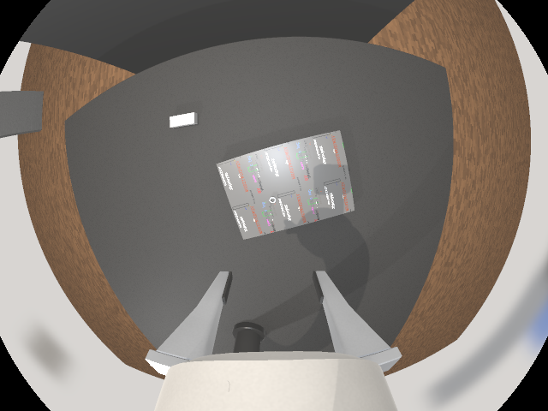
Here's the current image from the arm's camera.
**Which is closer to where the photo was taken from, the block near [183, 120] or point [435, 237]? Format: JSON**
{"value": "block near [183, 120]"}

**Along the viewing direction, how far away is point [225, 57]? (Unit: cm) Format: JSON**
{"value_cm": 24.3}

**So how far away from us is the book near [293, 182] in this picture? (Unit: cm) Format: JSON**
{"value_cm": 29.5}

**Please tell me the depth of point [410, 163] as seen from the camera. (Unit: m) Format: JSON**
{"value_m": 0.296}

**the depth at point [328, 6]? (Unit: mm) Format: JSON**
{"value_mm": 316}

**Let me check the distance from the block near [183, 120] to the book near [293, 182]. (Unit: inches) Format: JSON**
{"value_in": 8.3}

